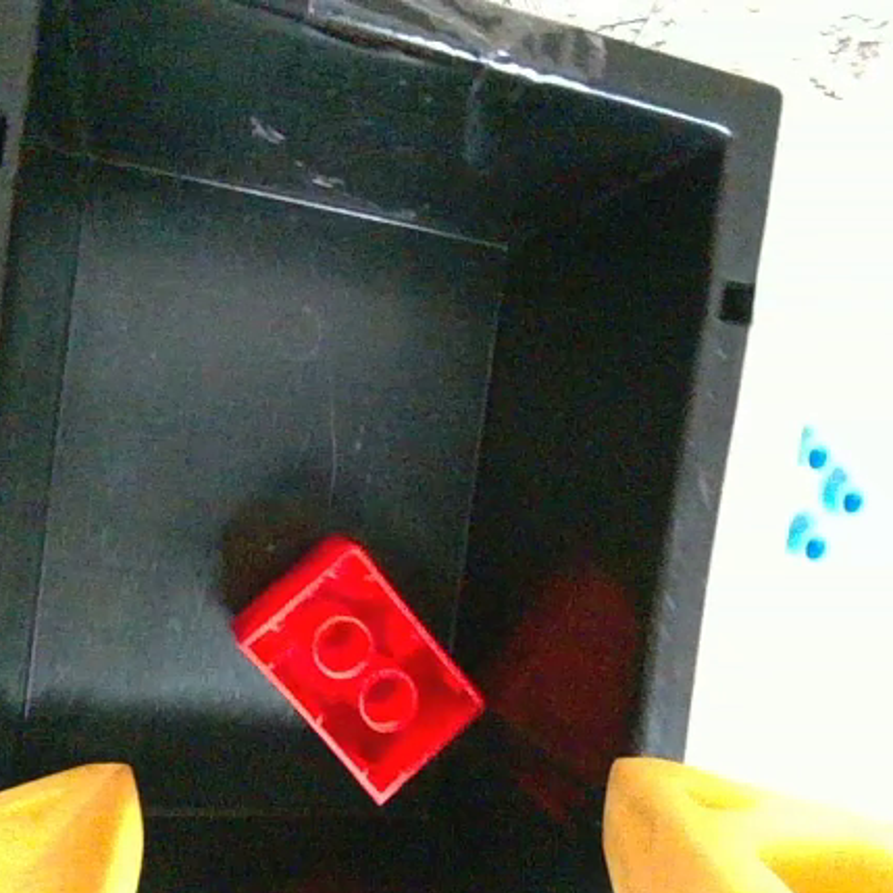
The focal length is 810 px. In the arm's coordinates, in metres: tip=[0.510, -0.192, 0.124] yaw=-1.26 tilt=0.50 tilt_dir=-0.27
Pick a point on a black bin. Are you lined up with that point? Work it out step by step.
Black bin: pixel (377, 271)
Spot straight below the gripper: (263, 652)
Error right in the image ≈ 0.031 m
Error up in the image ≈ 0.084 m
Image right, in the arm's axes = (cos(yaw), sin(yaw)) = (cos(-1.26), sin(-1.26)) = (0.306, -0.952)
Image up, in the arm's axes = (-sin(yaw), cos(yaw)) = (0.952, 0.306)
Move = error right × image right + error up × image up = 0.031 × (0.306, -0.952) + 0.084 × (0.952, 0.306) = (0.089, -0.004) m
Goal = tip + move = (0.510, -0.192) + (0.089, -0.004) = (0.599, -0.196) m
Length of the move = √(0.089² + (-0.004)²) = 0.089 m
Lined up (within 0.02 m)? 0.089 ≥ 0.02, so no
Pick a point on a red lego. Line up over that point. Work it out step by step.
Red lego: pixel (332, 633)
Spot straight below the gripper: (263, 652)
Error right in the image ≈ 0.015 m
Error up in the image ≈ 0.004 m
Image right, in the arm's axes = (cos(yaw), sin(yaw)) = (cos(-1.26), sin(-1.26)) = (0.306, -0.952)
Image up, in the arm's axes = (-sin(yaw), cos(yaw)) = (0.952, 0.306)
Move = error right × image right + error up × image up = 0.015 × (0.306, -0.952) + 0.004 × (0.952, 0.306) = (0.008, -0.013) m
Goal = tip + move = (0.510, -0.192) + (0.008, -0.013) = (0.518, -0.205) m
Length of the move = √(0.008² + (-0.013)²) = 0.015 m
Already lined up (within 0.02 m)? 0.015 < 0.02, so yes
